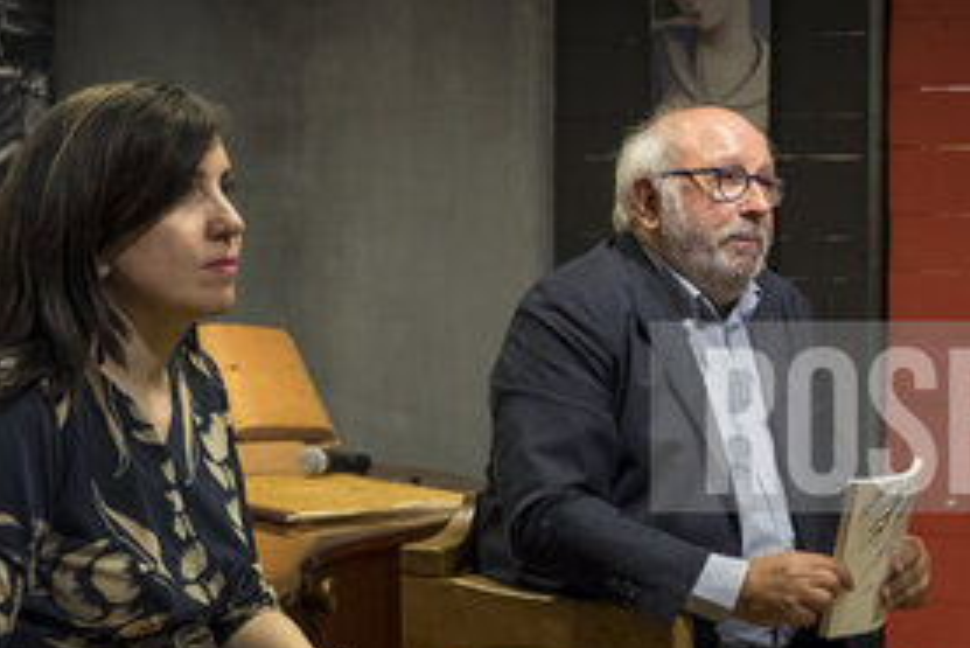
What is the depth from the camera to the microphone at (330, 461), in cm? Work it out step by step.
Opposite edges: (296, 460), (372, 461)
Actual size across the view ≈ 14.3 cm
Size in the image = √((372 − 296)² + (461 − 460)²) = 76 px
Focal length ≈ 1730 px
Depth = focal length × actual size / size in the image = 1730 × 14.3 / 76 = 325.5 cm
